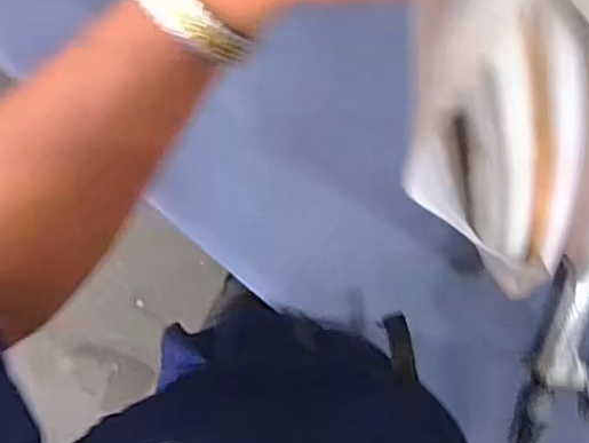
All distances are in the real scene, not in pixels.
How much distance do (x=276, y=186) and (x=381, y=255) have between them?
13.2cm

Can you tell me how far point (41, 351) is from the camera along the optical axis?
5.443 ft

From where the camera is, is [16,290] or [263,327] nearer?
[16,290]

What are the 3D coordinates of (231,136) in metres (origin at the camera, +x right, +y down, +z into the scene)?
(-0.058, -0.085, 0.689)

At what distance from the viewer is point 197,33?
0.273 m

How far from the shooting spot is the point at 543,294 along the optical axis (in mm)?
620

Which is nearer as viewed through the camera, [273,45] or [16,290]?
[16,290]

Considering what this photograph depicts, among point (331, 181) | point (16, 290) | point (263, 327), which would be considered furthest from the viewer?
point (331, 181)

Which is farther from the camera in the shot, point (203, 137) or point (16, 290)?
point (203, 137)

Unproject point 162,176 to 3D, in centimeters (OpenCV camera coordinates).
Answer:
(-12.6, -4.4, 70.3)

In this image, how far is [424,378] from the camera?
663mm

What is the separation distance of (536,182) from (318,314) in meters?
0.336

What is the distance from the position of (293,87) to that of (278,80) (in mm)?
16

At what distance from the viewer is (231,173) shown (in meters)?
0.696

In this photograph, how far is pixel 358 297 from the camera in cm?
67.7

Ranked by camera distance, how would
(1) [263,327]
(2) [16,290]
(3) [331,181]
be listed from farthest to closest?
(3) [331,181]
(1) [263,327]
(2) [16,290]

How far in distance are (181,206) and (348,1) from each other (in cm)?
46.6

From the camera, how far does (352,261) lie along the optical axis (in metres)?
0.678

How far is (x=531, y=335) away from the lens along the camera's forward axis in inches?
24.71

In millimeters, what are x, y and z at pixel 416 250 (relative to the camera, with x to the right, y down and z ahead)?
(127, 29, 650)

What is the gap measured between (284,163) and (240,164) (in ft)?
0.145

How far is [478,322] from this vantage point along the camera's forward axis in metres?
0.643

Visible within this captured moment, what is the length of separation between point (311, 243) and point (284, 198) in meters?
0.055
